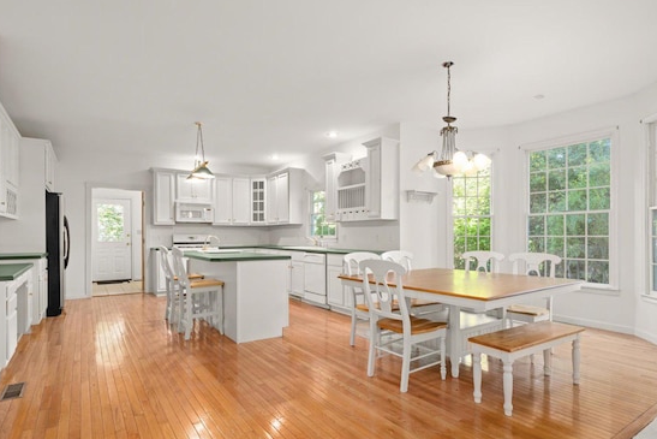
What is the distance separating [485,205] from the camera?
18.9 ft

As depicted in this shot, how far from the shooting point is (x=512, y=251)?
216 inches

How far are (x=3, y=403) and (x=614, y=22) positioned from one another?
16.7ft

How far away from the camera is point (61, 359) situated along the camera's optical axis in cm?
333

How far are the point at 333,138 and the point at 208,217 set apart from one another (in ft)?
10.2

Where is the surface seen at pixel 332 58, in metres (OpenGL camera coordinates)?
(0.02, 1.43, -3.48)

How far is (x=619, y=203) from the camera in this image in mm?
4626

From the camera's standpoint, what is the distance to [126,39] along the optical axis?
3065 millimetres

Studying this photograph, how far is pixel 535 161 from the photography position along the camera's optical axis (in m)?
5.43

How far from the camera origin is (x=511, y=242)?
5544 millimetres

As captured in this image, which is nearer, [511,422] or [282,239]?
[511,422]

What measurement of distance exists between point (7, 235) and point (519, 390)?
6.10m

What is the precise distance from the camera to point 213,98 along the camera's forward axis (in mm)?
4417

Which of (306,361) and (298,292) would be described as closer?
(306,361)

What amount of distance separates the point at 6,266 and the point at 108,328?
1.27 m

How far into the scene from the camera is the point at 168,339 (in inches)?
158

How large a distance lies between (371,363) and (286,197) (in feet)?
16.5

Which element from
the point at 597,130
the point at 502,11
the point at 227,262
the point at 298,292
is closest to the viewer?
the point at 502,11

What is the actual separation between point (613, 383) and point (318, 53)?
138 inches

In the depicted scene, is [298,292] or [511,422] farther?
[298,292]

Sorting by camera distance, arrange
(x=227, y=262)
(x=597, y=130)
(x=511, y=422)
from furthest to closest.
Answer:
1. (x=597, y=130)
2. (x=227, y=262)
3. (x=511, y=422)

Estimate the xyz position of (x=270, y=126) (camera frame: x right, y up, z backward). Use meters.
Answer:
(-0.85, 1.33, -5.60)

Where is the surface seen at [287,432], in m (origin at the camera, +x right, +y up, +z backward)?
(-0.24, -1.22, -2.15)
